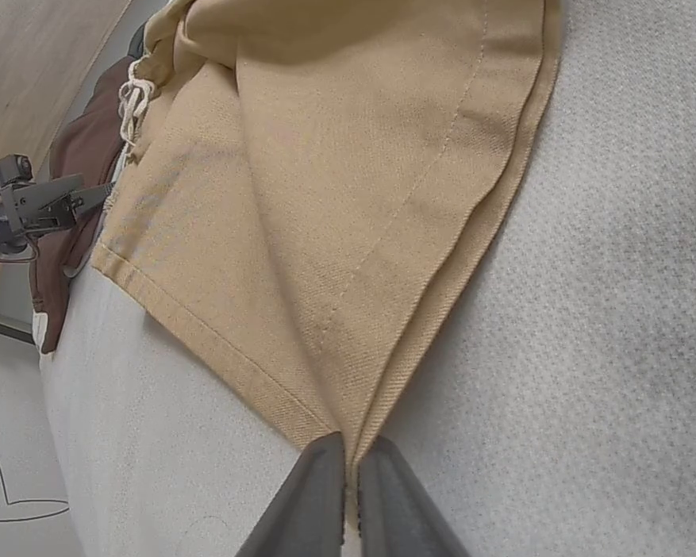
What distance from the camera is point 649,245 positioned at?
0.07 metres

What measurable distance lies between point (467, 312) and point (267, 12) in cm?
15.5

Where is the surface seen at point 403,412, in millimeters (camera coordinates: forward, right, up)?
(96, 13, -32)

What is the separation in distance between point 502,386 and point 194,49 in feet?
0.82

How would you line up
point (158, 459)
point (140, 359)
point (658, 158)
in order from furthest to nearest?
1. point (140, 359)
2. point (158, 459)
3. point (658, 158)

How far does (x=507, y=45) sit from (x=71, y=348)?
18.32 inches

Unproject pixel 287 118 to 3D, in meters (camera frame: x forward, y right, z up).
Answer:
(0.143, -0.022, 0.058)

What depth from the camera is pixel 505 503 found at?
73 mm

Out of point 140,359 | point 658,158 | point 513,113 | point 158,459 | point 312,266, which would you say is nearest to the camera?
point 658,158

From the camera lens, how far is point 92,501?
0.23 metres

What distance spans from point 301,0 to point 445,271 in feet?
0.42

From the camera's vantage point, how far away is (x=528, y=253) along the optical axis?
84 mm

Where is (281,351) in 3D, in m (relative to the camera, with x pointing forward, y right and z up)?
(0.127, -0.021, -0.023)

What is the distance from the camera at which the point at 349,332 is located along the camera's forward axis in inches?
3.94

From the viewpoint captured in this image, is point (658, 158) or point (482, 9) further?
point (482, 9)

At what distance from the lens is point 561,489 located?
0.07 meters

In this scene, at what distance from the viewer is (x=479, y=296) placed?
90mm

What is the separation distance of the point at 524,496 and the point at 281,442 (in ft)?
0.25

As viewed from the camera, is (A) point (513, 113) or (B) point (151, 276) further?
(B) point (151, 276)

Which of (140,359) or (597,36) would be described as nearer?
(597,36)

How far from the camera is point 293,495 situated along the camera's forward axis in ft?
0.24

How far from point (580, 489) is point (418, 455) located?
3.7 centimetres

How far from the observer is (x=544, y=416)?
0.238ft
